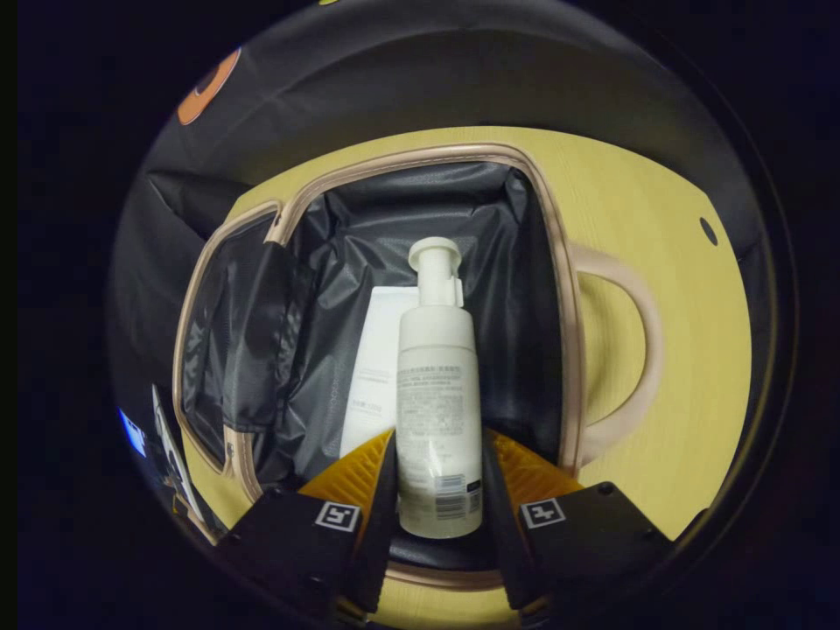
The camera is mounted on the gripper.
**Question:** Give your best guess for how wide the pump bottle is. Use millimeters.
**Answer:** I'd put it at 40 millimetres.

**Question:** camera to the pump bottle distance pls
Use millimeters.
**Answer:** 127 millimetres from the camera.

